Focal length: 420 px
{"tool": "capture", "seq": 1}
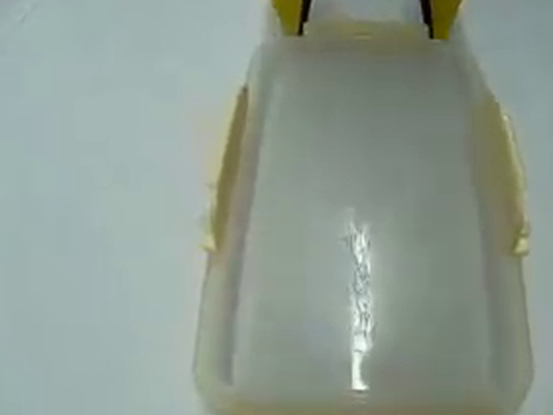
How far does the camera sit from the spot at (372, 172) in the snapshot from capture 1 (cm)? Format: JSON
{"result_cm": 16}
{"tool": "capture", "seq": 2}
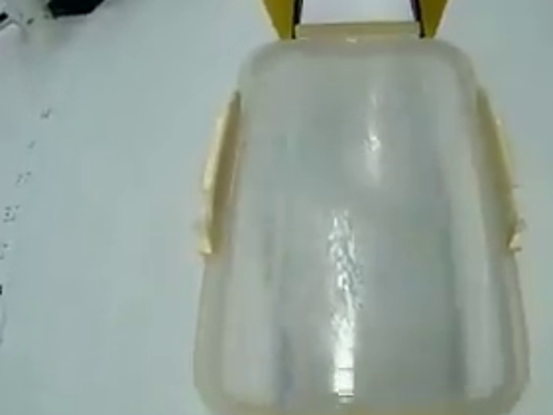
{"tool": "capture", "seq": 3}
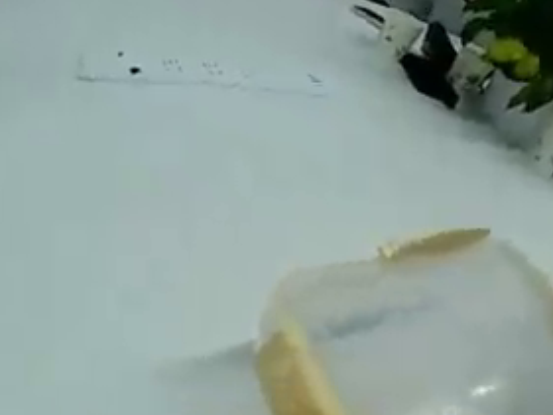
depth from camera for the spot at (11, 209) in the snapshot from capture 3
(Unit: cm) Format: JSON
{"result_cm": 21}
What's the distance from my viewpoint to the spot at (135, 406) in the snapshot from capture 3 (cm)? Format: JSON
{"result_cm": 16}
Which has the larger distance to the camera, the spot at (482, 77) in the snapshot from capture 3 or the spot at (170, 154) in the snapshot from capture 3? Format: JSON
{"result": "spot at (482, 77) in the snapshot from capture 3"}
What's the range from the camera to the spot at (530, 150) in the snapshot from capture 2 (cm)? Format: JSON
{"result_cm": 27}
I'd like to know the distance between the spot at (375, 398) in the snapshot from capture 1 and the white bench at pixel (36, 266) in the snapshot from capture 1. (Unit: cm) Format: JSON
{"result_cm": 16}
